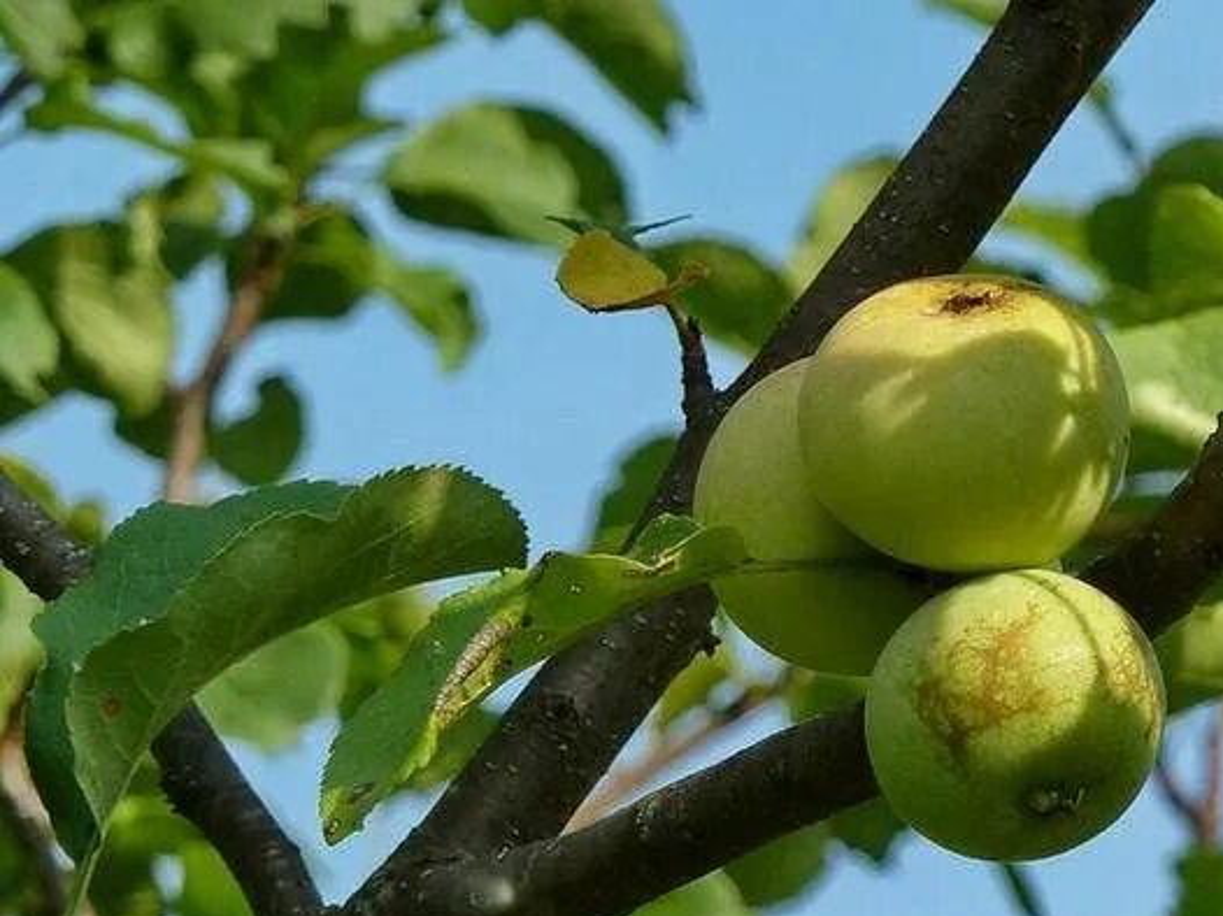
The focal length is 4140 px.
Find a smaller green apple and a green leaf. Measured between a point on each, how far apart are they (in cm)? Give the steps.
Smaller green apple: at (796, 531), depth ≈ 73.5 cm
Green leaf: at (229, 610), depth ≈ 74.9 cm
Gap in the image plane ≈ 10.4 cm
Depth gap = 74.9 - 73.5 = 1.4 cm
Distance = √(gap in the image plane² + depth gap²) = √(10.4² + 1.4²) = 10.5 cm
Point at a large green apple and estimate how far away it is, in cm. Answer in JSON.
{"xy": [966, 424], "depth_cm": 71.5}
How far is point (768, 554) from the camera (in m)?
0.733
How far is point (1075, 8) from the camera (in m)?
0.889
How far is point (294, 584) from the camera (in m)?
0.746
